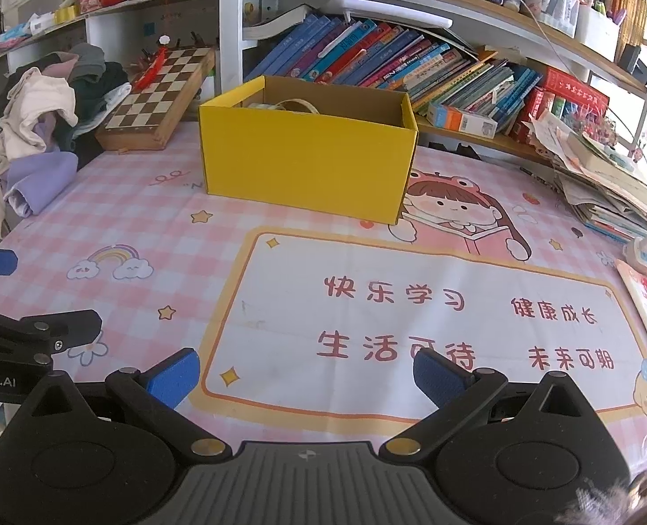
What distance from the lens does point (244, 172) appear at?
367 millimetres

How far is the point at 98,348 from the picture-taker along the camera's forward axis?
0.219 meters

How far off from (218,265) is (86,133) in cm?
44.1

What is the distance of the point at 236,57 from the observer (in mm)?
525

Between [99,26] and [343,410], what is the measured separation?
96.5cm

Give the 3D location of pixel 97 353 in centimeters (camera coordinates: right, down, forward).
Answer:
(-18.2, 7.3, 21.5)

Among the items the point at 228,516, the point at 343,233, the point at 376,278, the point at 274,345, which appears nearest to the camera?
the point at 228,516

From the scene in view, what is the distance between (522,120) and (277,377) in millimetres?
736

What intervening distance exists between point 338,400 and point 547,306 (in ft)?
0.849

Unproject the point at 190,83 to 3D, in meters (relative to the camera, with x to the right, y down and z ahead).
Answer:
(-0.247, -0.343, 0.528)

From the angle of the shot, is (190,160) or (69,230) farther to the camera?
(190,160)

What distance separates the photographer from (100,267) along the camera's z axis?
285 millimetres

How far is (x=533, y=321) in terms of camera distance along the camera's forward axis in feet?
0.942

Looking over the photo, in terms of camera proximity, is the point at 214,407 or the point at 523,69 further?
the point at 523,69

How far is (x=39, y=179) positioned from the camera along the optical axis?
340mm

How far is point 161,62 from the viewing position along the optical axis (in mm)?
532

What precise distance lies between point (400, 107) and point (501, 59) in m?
0.335

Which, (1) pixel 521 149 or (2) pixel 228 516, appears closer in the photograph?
(2) pixel 228 516

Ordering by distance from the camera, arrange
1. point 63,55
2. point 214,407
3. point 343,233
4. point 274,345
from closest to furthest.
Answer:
point 214,407 → point 274,345 → point 343,233 → point 63,55

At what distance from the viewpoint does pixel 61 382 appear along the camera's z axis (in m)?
0.064

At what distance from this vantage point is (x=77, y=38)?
2.253ft

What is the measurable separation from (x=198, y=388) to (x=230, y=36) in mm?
593

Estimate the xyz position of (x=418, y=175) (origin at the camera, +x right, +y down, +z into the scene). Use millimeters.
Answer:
(150, -137, 496)
